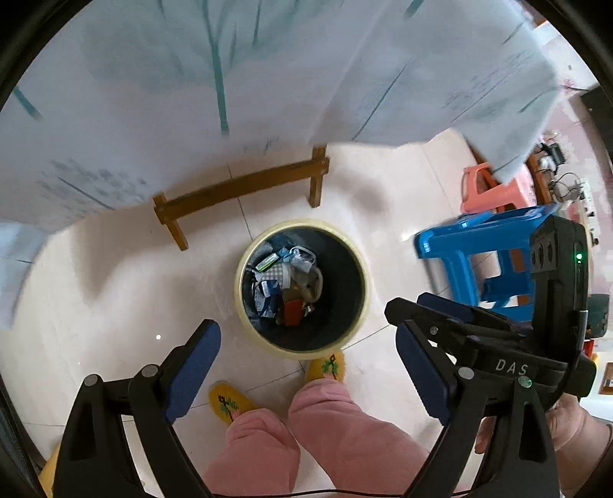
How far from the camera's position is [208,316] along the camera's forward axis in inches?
22.23

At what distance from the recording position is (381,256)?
0.704 m

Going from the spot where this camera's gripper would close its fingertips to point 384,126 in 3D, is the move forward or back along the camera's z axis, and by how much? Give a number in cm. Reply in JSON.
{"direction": "forward", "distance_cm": 4.0}

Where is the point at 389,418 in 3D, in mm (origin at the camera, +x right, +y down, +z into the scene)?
(294, 552, 645)

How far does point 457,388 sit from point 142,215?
0.730 metres

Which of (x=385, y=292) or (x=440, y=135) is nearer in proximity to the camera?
(x=385, y=292)

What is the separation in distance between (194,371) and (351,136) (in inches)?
7.75

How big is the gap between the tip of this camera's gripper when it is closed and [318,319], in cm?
43.8

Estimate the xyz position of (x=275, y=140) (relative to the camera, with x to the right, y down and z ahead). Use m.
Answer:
(-0.021, -0.083, 0.150)

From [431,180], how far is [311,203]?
532 mm

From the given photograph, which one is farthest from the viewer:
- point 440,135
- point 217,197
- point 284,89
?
point 440,135

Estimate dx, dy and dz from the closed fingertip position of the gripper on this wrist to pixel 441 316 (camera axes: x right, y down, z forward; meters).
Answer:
(0.081, 0.000, -0.009)

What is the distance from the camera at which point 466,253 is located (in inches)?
22.41

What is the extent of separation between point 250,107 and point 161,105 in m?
0.049

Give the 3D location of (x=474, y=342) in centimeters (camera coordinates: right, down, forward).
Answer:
(8.4, 4.1, 9.0)

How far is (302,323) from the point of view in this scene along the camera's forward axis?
572mm

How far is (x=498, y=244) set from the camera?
0.464 m

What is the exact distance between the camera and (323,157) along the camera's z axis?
520 millimetres

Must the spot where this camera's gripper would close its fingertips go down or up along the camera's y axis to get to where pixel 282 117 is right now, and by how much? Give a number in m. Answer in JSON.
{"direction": "up", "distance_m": 0.121}

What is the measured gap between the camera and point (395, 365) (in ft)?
2.208

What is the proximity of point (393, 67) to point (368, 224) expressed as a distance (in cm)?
62.7

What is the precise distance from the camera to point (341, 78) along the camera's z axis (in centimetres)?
10.1

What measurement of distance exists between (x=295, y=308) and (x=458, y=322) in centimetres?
45.5

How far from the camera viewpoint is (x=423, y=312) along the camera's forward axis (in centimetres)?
13.1

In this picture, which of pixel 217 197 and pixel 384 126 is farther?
pixel 217 197

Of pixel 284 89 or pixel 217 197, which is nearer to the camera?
pixel 284 89

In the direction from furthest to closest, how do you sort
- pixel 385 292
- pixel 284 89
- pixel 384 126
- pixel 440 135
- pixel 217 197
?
pixel 440 135 → pixel 385 292 → pixel 217 197 → pixel 384 126 → pixel 284 89
